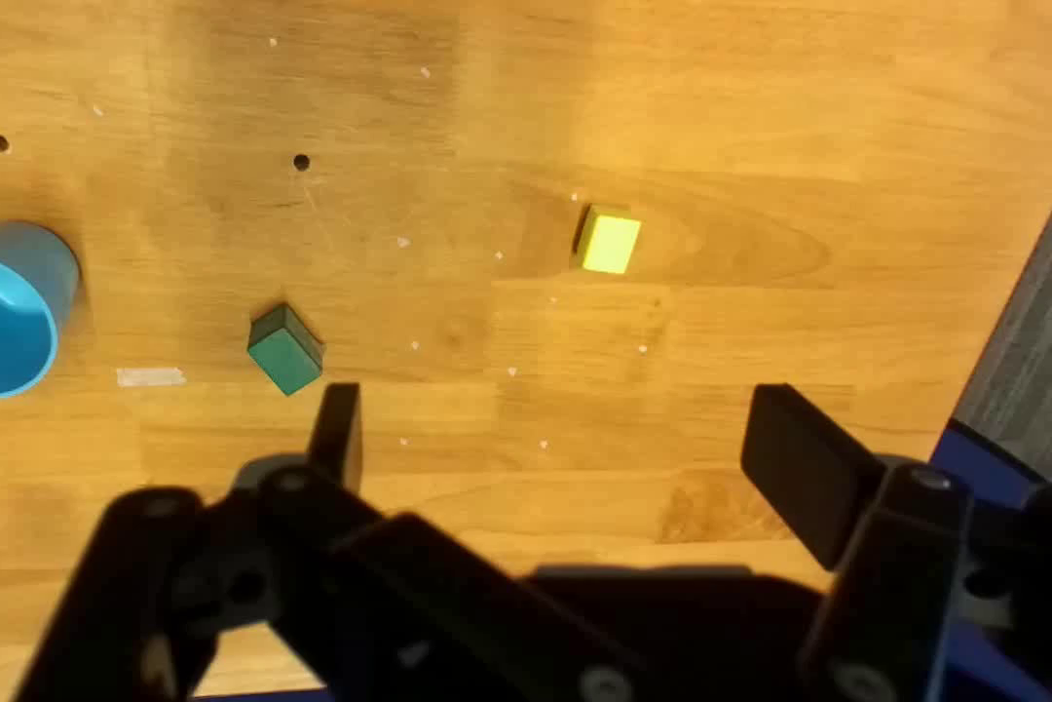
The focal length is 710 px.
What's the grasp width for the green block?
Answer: Approx. 5.2 cm
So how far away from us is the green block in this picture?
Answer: Approx. 42.0 cm
